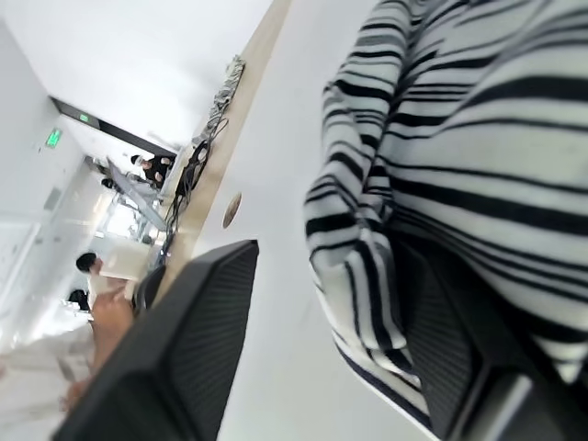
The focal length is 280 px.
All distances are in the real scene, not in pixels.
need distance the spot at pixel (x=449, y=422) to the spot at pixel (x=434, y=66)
Straight line: 5.0 in.

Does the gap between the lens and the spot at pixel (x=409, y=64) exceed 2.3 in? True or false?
True

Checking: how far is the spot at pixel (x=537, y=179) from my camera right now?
About 2.7 in.

